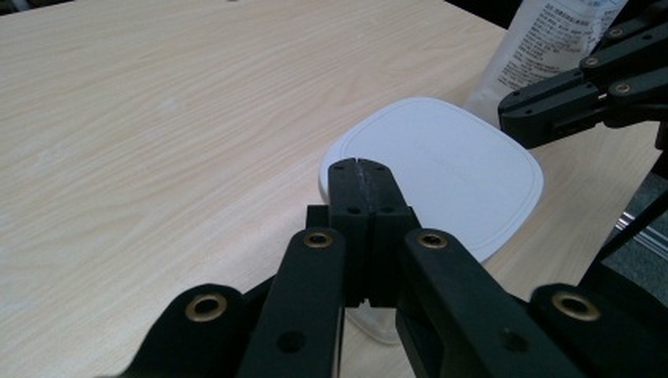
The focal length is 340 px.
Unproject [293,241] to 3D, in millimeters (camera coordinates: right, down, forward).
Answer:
(-8, 12, 75)

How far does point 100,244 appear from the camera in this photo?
224 millimetres

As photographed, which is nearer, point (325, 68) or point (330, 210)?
point (330, 210)

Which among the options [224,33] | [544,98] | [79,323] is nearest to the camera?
[544,98]

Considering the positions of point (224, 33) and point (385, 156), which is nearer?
point (385, 156)

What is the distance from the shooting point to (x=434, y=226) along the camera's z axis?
0.337 feet

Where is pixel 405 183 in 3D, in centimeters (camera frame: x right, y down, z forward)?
(2.5, -0.2, 11.4)

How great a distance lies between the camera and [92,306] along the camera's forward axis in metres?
0.199

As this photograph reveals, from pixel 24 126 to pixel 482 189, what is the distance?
356 millimetres

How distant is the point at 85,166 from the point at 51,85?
0.123 metres

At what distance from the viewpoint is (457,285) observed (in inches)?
2.37

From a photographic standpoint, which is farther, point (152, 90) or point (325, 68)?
point (325, 68)

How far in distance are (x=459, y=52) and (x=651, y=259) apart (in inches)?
40.86

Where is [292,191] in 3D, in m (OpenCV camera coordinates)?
(-0.031, 0.002, 0.264)

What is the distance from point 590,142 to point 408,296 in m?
0.357

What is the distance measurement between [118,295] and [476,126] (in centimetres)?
21.9

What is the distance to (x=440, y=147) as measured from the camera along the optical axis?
13.0 cm

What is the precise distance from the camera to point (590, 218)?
0.272 meters

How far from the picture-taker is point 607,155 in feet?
1.062

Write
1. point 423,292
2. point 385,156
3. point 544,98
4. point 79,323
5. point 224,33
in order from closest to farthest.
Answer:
point 423,292 < point 385,156 < point 544,98 < point 79,323 < point 224,33

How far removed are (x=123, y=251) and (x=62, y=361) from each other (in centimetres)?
6.6

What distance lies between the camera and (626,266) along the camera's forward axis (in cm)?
97.5

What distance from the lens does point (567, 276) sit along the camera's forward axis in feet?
0.781
